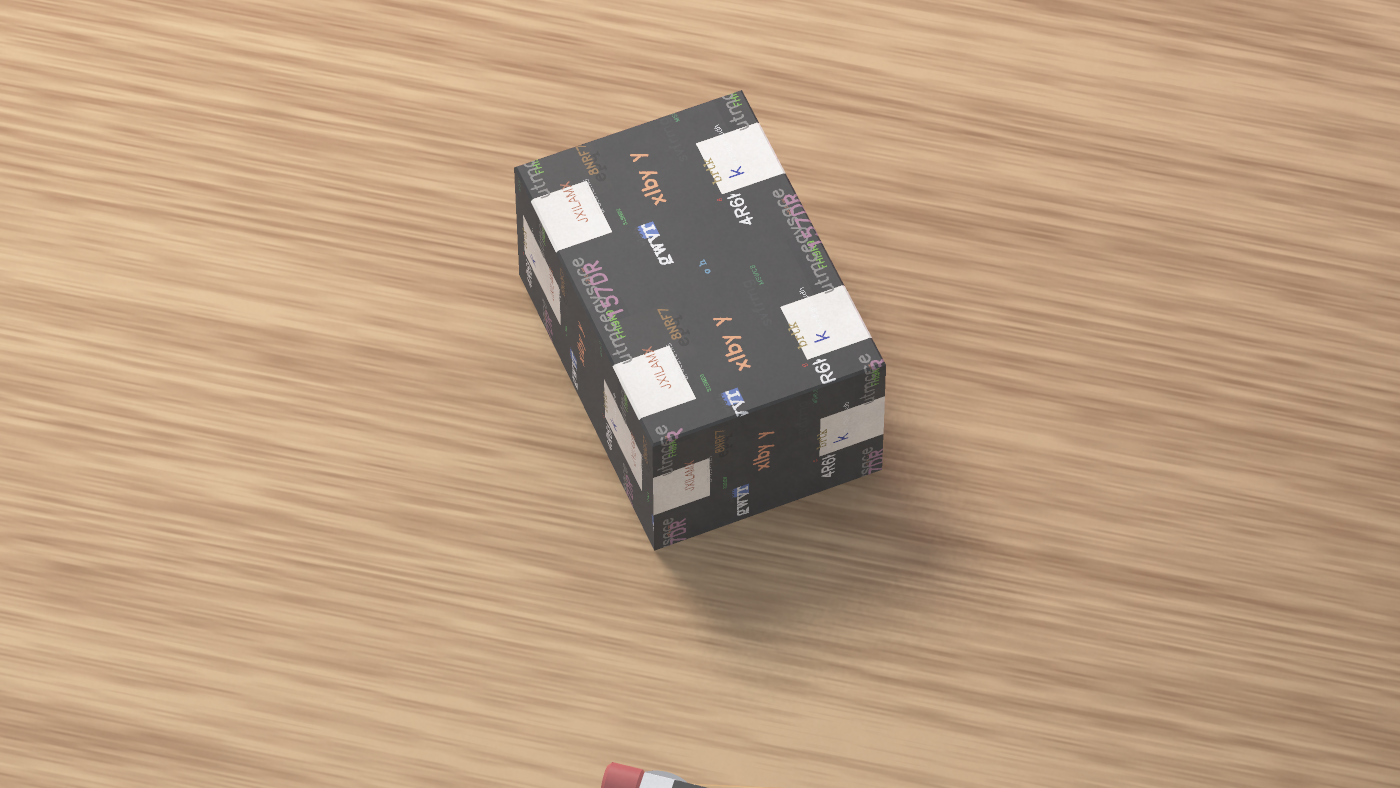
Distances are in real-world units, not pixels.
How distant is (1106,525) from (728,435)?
0.132 m

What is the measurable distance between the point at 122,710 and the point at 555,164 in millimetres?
223

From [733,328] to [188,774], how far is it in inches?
8.70

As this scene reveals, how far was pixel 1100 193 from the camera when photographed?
204.7cm

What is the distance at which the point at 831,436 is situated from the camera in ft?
6.420

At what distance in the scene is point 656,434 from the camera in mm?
1920

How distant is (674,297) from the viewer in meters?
1.949

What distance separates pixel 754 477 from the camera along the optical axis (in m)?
1.958

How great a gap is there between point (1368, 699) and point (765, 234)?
241 mm

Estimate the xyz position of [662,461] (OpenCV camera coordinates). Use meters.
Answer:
(-0.012, 0.021, 1.928)

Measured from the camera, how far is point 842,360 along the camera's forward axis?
76.20 inches

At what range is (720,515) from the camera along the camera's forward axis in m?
1.968

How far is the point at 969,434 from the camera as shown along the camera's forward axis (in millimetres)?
1994

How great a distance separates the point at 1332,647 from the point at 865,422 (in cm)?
16.4

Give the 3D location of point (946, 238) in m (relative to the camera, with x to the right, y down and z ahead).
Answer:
(0.082, -0.051, 2.037)

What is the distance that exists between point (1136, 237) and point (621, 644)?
23.1 centimetres

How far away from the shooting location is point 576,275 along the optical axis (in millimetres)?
1954

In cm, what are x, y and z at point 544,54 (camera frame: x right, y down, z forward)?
(-5.2, -11.5, 208.0)
